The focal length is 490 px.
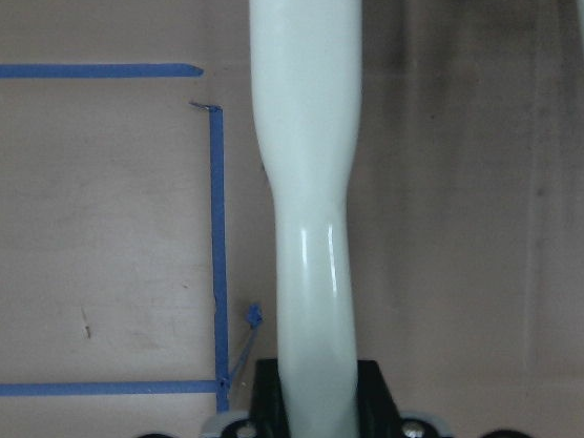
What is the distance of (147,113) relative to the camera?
1.182 ft

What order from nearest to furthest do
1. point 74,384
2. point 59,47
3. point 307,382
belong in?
point 307,382 < point 59,47 < point 74,384

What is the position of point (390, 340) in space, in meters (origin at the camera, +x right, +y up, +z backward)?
(0.076, -0.095, -0.382)

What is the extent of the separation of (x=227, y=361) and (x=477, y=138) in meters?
0.257

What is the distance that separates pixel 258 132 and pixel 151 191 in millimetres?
221

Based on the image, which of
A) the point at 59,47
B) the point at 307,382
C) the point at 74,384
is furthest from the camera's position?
the point at 74,384

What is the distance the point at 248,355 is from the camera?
0.379m

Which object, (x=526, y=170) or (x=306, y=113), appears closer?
(x=306, y=113)

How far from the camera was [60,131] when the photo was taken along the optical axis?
359 millimetres

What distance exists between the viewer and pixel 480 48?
364mm

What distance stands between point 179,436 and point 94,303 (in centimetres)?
12.4

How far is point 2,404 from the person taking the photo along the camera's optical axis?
377 millimetres

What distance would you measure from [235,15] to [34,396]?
330 millimetres

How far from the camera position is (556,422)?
1.283ft

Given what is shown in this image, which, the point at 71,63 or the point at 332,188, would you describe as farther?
the point at 71,63

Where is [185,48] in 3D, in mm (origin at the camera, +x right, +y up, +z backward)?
(-78, 125, -357)

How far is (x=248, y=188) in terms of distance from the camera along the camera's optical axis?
1.206ft

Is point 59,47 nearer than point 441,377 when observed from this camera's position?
Yes

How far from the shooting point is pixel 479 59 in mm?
364

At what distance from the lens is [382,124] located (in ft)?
1.202

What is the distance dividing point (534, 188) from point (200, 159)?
255mm

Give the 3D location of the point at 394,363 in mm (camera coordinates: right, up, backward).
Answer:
(80, -113, -383)

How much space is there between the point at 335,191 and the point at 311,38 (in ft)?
0.164
